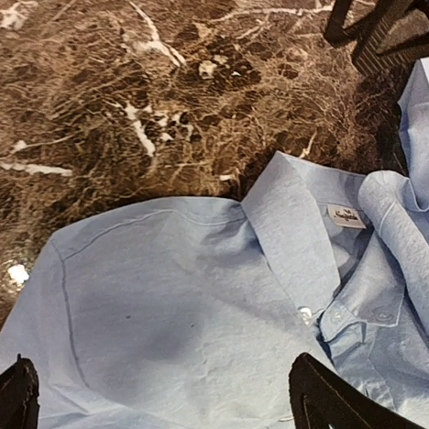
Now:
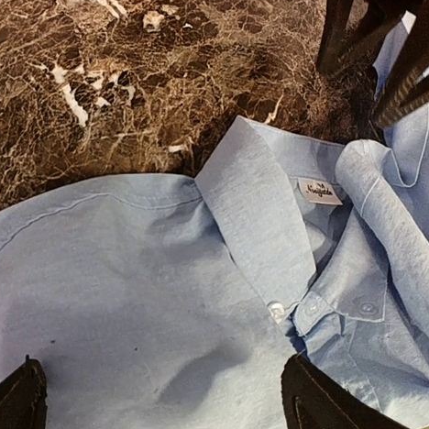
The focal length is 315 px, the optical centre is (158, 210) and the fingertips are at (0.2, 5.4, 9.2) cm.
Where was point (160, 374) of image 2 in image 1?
[209, 349]
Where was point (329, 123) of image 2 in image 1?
[356, 157]
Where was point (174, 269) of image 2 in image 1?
[223, 271]
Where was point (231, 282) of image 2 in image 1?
[267, 285]
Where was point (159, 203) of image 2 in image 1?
[212, 220]
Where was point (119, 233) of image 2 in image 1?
[181, 240]
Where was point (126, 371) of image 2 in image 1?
[183, 343]
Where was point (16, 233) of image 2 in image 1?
[97, 237]
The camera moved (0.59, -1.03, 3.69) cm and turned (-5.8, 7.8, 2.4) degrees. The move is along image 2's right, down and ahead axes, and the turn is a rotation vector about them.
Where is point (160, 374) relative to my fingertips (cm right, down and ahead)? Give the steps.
Same point in image 1: (209, 349)
Lens distortion: large, but it has little effect on this depth
Corrected for the turn = (209, 349) rotated by (5.8, -7.8, -2.4) degrees = (169, 310)
Parallax in y = 310 − 374 = -64 px
Pixels from centre = 310 − 210 = 100 px
Depth = (focal length × move down − pixels from centre × move ahead) / parallax = (315 × (-1.03) − 100 × 3.69) / (-64) = (-324.45 − 369) / (-64) = -693.45 / (-64) = 10.8 cm
Right of the camera ≈ 0.1 cm
Down from the camera ≈ 6.2 cm
From the fingertips = (right, down, depth) − fingertips = (0.1, 6.2, 10.8) − (0.2, 5.4, 9.2) = (-0.1, 0.8, 1.6) cm
Between the fingers? maybe
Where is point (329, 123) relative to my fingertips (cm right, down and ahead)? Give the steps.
Same point in image 1: (356, 157)
Lens distortion: too large to triangulate
Depth ≈ 20.4 cm
Right of the camera ≈ 12.7 cm
Down from the camera ≈ -6.5 cm
From the fingertips = (right, down, depth) − fingertips = (12.7, -6.5, 20.4) − (0.2, 5.4, 9.2) = (12.5, -11.9, 11.2) cm
Between the fingers? no
